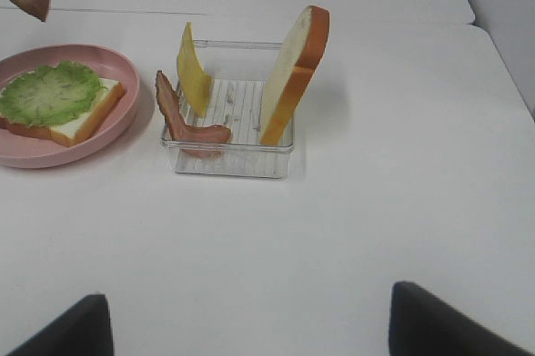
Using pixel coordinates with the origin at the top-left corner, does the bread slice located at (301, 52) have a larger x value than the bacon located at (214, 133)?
yes
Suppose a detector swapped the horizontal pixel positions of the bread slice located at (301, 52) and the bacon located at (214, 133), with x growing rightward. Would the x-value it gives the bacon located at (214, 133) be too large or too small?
too large
